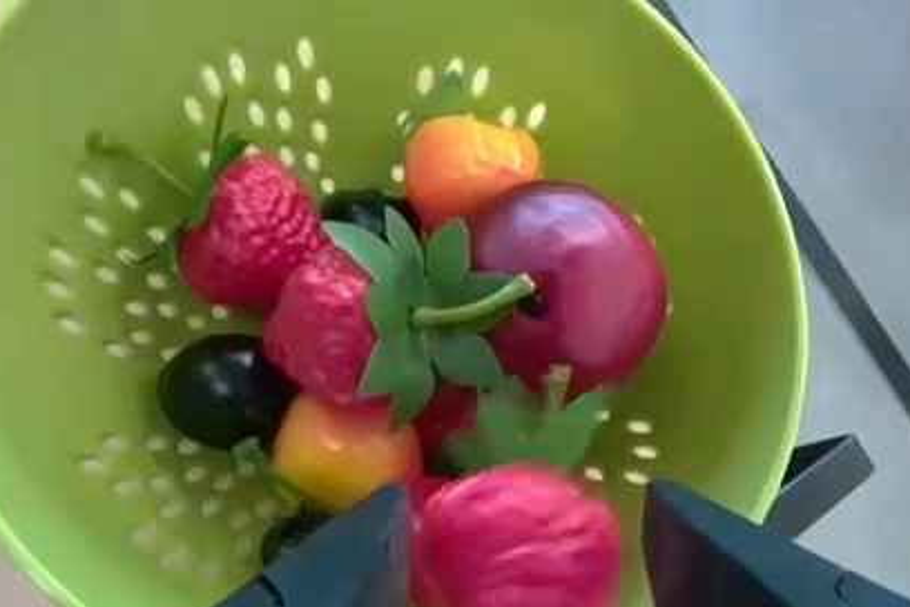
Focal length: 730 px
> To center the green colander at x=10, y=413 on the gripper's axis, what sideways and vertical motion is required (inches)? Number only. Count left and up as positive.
3.3, 0.5
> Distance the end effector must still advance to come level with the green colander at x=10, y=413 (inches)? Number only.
0.4
